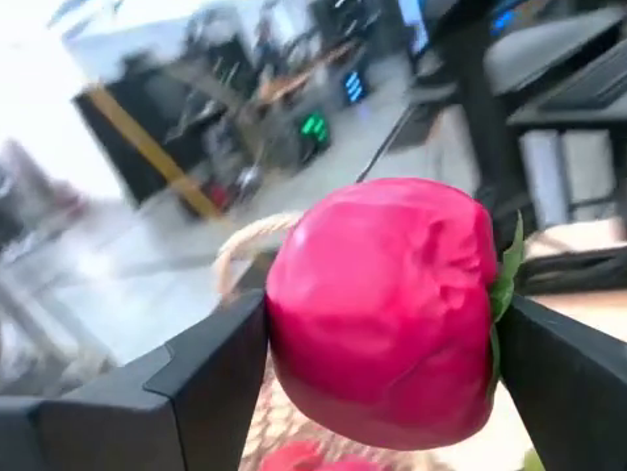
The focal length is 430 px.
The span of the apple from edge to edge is 0.05 m.
